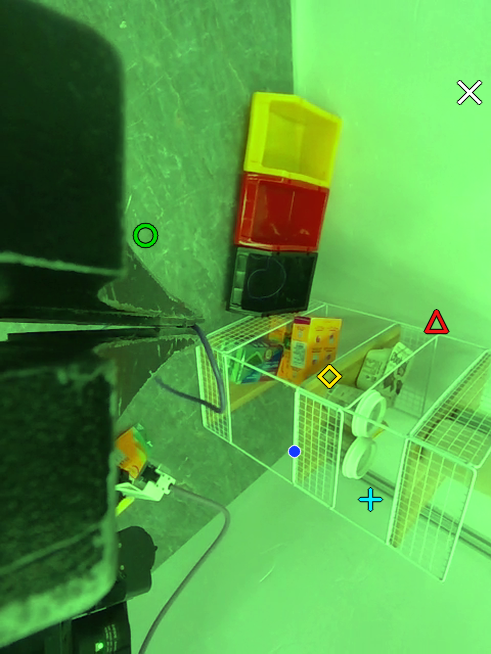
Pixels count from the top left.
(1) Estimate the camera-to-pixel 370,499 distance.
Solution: 1003 mm.
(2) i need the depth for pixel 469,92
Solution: 573 mm.
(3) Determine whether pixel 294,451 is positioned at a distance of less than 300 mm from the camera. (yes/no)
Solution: No.
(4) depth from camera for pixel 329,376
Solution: 615 mm.
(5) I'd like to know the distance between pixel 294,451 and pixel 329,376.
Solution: 132 mm.
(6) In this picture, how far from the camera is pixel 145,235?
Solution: 599 mm.
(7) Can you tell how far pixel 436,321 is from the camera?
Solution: 755 mm.
